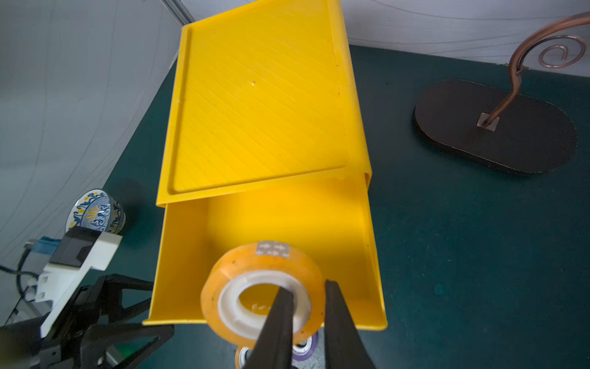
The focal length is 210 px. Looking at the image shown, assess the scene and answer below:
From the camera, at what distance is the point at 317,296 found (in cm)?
8.4

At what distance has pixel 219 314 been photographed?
0.09 m

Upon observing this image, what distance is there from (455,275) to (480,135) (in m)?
0.21

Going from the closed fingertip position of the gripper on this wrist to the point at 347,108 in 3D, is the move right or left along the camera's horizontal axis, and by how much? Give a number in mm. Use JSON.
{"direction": "right", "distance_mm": 36}

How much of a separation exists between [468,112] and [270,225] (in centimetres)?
37.2

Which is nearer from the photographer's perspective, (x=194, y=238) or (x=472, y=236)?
(x=194, y=238)

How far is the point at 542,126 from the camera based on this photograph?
318mm

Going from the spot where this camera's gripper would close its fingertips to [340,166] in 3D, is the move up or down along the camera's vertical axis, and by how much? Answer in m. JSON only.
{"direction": "up", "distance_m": 0.062}

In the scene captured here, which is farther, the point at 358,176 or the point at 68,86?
the point at 68,86

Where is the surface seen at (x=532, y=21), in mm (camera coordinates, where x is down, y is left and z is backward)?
(-225, -356, -311)

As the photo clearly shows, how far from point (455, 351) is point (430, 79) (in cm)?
42.0

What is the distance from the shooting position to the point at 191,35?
0.814ft

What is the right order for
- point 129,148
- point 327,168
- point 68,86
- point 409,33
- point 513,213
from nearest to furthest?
point 327,168 < point 513,213 < point 409,33 < point 68,86 < point 129,148

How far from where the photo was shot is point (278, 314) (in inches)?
2.82

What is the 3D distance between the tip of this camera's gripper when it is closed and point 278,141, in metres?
0.12

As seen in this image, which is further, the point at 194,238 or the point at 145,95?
the point at 145,95

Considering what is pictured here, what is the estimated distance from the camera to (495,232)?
309 mm

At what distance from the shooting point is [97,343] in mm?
197

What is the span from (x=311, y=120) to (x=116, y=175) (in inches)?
23.02

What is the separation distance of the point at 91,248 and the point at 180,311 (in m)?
0.13

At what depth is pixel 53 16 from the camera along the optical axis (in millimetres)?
394

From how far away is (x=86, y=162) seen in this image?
50.9 cm

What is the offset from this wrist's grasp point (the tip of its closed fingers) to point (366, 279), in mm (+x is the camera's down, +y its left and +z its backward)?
(34, -59, -99)

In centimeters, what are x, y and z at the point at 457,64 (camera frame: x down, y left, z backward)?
(-20.9, -30.6, -39.6)

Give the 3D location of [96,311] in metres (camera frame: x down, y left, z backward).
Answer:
(0.135, 0.225, -0.231)

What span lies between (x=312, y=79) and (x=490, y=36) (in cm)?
37.9

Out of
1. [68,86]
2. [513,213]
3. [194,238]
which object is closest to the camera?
[194,238]
